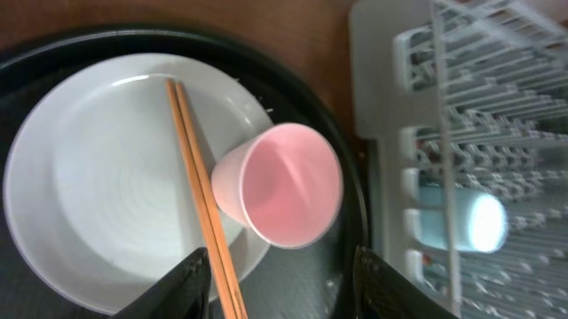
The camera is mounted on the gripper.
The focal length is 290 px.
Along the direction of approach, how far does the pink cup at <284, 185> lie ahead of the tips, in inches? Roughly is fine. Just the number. 4
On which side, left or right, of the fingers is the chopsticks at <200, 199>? left
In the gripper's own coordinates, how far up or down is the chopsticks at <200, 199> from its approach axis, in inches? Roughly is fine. down by 2
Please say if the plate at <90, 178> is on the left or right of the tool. left
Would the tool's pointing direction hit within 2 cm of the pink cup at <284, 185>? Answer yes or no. no
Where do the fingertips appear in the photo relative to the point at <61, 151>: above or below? below
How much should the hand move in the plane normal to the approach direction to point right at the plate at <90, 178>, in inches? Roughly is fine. left by 5; down by 1
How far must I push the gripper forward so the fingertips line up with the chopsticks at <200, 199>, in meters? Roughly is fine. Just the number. 0.12
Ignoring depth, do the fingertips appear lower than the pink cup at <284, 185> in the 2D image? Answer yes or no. yes
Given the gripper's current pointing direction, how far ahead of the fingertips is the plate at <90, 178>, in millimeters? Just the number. 103
